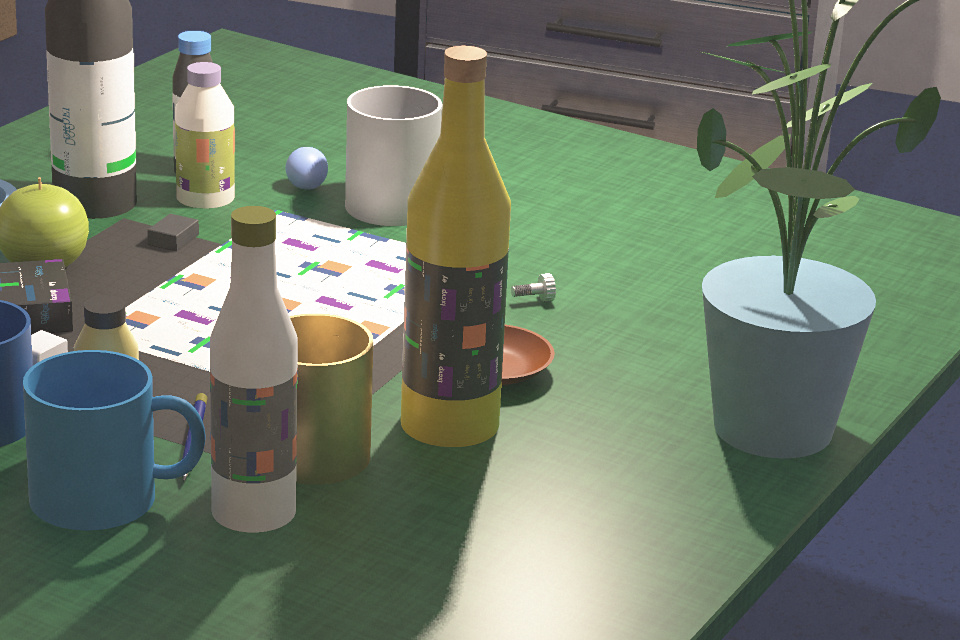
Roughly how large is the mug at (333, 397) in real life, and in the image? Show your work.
Real span ~ 12.5 cm
Edge pixels: (330, 314), (337, 481)
Span in pixels = sqrt((337 - 330)**2 + (481 - 314)**2) = 167 px
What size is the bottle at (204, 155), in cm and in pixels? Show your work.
Real span ~ 13.3 cm
Edge pixels: (203, 62), (205, 207)
Span in pixels = sqrt((205 - 203)**2 + (207 - 62)**2) = 145 px
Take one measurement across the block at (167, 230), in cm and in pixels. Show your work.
Real span ~ 3.9 cm
Edge pixels: (151, 227), (194, 237)
Span in pixels = sqrt((194 - 151)**2 + (237 - 227)**2) = 44 px
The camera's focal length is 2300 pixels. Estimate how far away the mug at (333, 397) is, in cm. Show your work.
Distance = focal length * real span / span in pixels = 2300 * 12.5 / 167 = 172.2 cm
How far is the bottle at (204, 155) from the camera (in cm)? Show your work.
Distance = focal length * real span / span in pixels = 2300 * 13.3 / 145 = 211.0 cm
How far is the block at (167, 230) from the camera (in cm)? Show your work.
Distance = focal length * real span / span in pixels = 2300 * 3.9 / 44 = 203.9 cm
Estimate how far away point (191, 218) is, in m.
2.05
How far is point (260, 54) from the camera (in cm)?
248.0
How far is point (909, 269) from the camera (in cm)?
206.0
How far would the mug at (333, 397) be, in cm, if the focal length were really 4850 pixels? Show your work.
Distance = focal length * real span / span in pixels = 4850 * 12.5 / 167 = 363.0 cm
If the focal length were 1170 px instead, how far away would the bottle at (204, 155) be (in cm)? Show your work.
Distance = focal length * real span / span in pixels = 1170 * 13.3 / 145 = 107.3 cm
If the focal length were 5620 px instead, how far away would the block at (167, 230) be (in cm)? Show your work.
Distance = focal length * real span / span in pixels = 5620 * 3.9 / 44 = 498.1 cm
